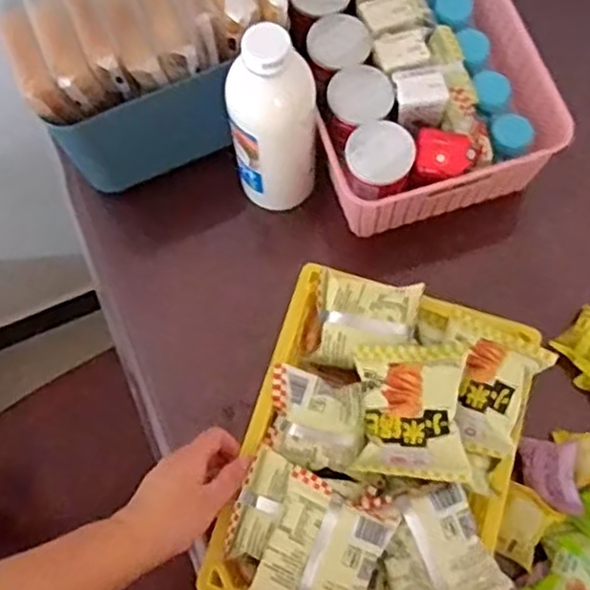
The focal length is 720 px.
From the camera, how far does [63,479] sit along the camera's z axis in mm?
1052

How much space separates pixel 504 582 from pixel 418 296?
0.241 meters

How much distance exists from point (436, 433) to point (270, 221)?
33.9cm

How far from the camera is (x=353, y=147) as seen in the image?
0.682 metres

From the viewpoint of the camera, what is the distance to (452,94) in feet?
2.356

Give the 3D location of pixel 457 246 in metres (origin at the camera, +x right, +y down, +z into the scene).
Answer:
(0.198, -0.059, 0.870)

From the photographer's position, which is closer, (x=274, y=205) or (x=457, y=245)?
(x=274, y=205)

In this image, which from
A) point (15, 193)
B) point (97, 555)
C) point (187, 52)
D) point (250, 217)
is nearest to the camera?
point (97, 555)

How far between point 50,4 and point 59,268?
30.88 inches

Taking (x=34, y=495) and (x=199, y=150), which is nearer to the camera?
(x=199, y=150)

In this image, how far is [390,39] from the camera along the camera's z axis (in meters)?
0.714

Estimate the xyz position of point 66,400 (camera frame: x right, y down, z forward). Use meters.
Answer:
(-0.340, 0.157, 1.069)

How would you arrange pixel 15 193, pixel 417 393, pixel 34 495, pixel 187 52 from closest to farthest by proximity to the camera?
1. pixel 417 393
2. pixel 187 52
3. pixel 34 495
4. pixel 15 193

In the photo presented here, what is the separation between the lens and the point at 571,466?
65.5cm

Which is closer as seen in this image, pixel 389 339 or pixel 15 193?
pixel 389 339

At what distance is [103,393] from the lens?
1.075m

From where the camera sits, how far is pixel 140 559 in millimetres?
525

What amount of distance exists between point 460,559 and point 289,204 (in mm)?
394

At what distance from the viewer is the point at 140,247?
81.0cm

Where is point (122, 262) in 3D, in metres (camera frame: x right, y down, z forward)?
(-0.193, -0.037, 0.805)

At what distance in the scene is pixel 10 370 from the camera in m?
1.508

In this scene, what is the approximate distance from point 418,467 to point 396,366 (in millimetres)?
83

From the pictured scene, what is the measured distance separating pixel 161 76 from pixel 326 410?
13.23 inches
